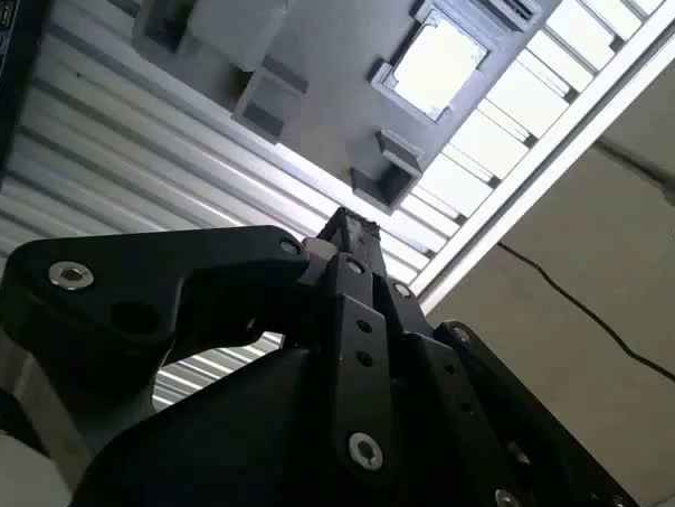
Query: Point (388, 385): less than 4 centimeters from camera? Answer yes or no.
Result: no
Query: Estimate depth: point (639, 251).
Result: 134.5 centimeters
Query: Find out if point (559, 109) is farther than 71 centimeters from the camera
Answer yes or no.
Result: no
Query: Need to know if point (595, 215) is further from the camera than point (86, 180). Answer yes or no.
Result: yes
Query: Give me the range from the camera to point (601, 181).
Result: 122.4 centimeters
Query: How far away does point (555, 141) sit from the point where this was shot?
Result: 33.3 centimeters
